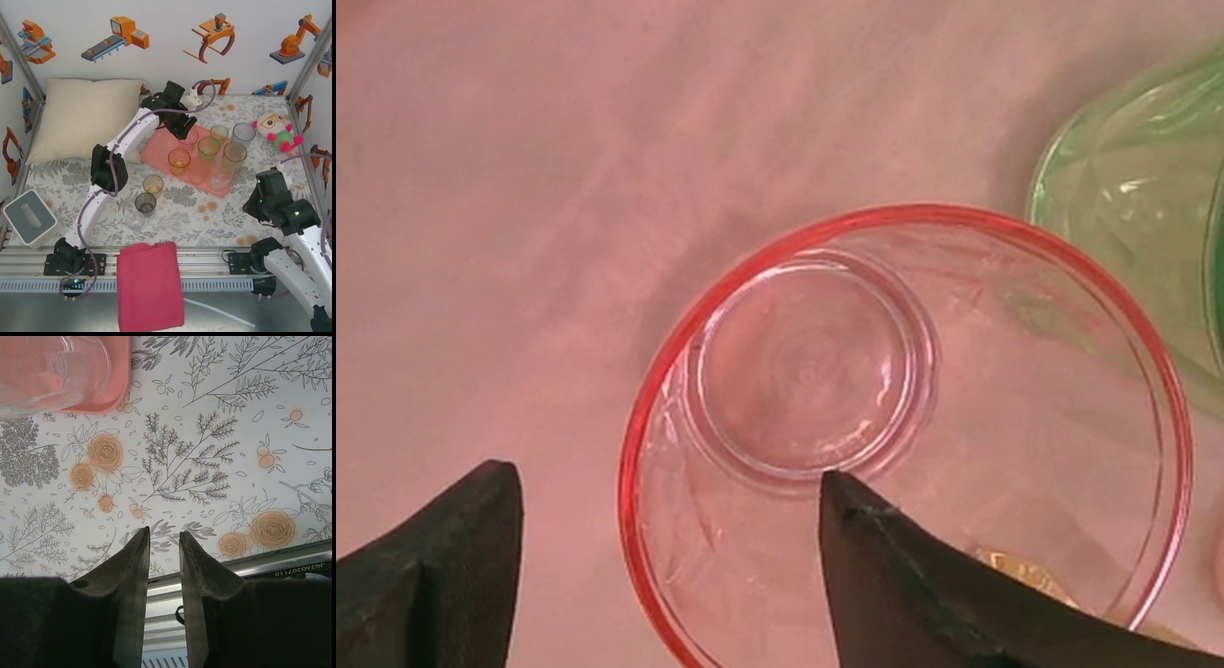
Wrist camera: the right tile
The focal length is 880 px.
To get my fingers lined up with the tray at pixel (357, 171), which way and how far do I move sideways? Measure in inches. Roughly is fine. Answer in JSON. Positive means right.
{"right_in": -3}
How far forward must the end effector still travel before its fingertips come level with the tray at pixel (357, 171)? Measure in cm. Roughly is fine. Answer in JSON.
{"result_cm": 8}
